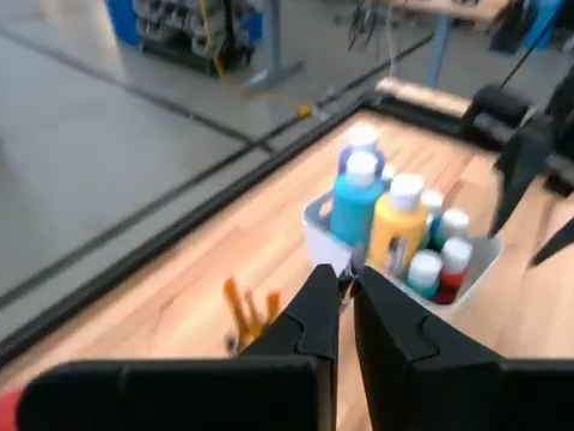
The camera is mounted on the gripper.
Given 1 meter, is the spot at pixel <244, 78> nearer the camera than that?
No.
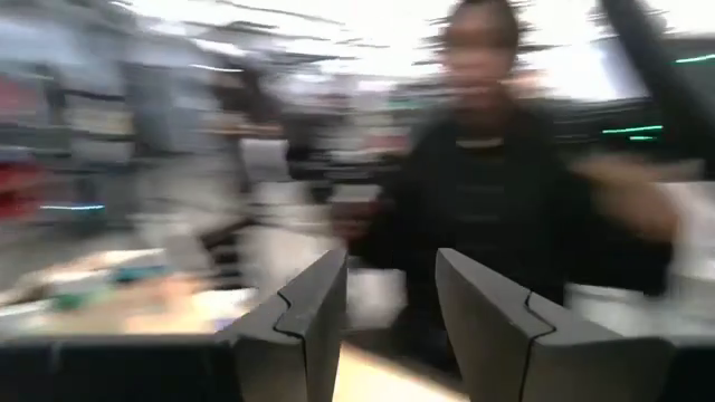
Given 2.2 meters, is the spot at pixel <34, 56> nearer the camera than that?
No.
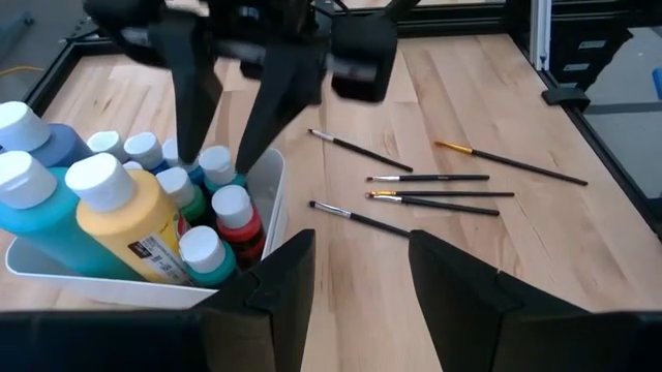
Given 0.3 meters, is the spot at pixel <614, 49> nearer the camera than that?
No.
